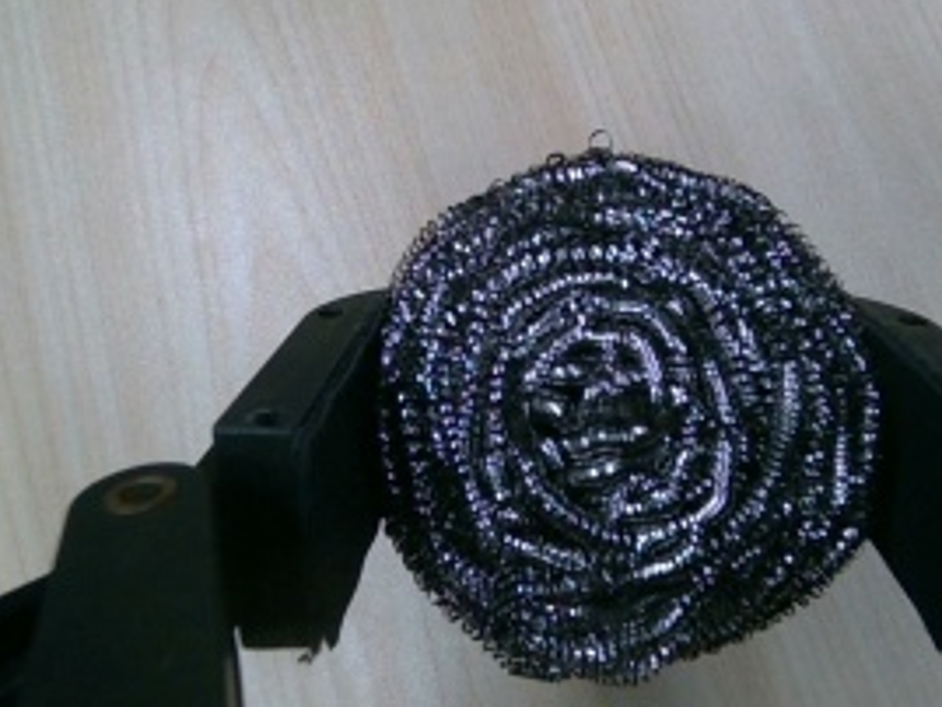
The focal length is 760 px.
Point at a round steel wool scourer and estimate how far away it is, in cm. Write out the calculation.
Location: (632, 407)
Edges: (384, 407), (877, 427)
Size in the image = √((877 − 384)² + (427 − 407)²) = 493 px
Physical size ≈ 5.3 cm
Depth = focal length × physical size ÷ size in the image = 760 × 5.3 ÷ 493 = 8.2 cm
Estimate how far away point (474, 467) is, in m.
0.08
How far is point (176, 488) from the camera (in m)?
0.07
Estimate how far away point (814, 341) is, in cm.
8.0
